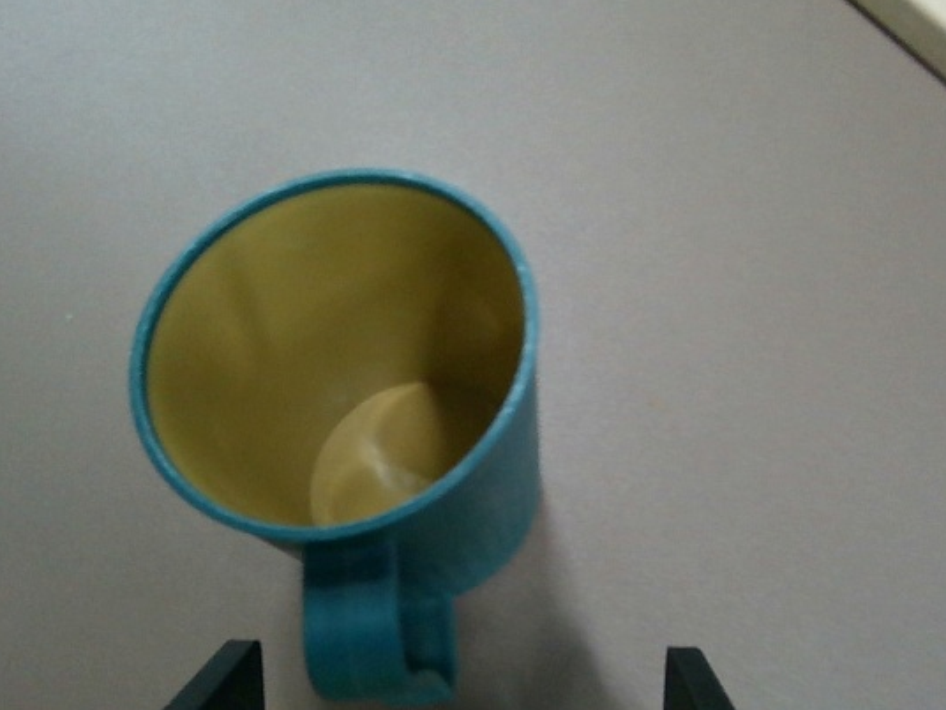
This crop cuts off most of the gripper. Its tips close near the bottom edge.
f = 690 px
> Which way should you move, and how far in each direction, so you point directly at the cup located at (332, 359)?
Left: 4.1cm, then up: 7.8cm.
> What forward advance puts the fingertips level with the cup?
Approx. 4.2cm.
